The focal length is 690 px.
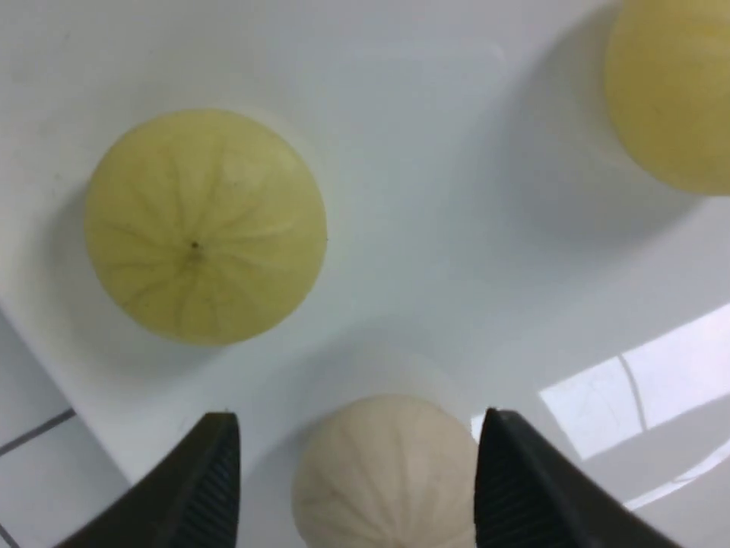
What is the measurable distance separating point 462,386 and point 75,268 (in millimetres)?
110

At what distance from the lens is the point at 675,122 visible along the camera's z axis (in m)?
0.145

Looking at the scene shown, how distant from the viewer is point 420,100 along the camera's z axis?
174 mm

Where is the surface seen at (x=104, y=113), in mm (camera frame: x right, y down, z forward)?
(-65, -40, 170)

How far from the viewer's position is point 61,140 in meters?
0.171

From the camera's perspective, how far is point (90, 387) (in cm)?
18.5

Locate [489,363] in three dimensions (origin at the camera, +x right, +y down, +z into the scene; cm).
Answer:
(3.5, 2.5, 19.3)

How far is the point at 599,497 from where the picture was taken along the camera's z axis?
0.091 metres

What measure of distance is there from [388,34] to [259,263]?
6.7cm

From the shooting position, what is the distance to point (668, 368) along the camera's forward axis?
0.195 meters

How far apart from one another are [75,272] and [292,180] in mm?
71

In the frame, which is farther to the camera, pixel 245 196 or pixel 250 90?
pixel 250 90

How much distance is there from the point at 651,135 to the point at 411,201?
58 millimetres

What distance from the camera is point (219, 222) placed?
0.140 meters

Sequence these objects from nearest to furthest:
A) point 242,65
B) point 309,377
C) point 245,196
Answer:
point 245,196 → point 242,65 → point 309,377

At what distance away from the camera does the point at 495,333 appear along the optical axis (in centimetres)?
19.1

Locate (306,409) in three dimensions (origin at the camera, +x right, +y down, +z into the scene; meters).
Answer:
(-0.017, 0.039, 0.195)

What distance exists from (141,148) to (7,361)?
0.297ft

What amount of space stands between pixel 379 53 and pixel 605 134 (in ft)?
0.199

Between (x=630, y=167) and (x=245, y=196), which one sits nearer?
(x=245, y=196)

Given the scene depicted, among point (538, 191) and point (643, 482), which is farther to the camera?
point (643, 482)

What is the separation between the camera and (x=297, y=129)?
0.571 ft

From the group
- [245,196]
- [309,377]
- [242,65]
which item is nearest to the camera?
[245,196]
